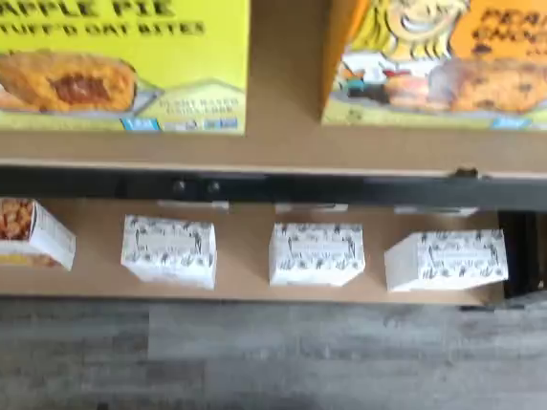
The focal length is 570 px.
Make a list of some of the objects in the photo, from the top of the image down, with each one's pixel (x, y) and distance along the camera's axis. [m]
- yellow snack box: [478, 64]; 0.252 m
- white patterned box: [156, 249]; 0.778 m
- white patterned box: [331, 254]; 0.780 m
- white patterned box: [438, 260]; 0.776 m

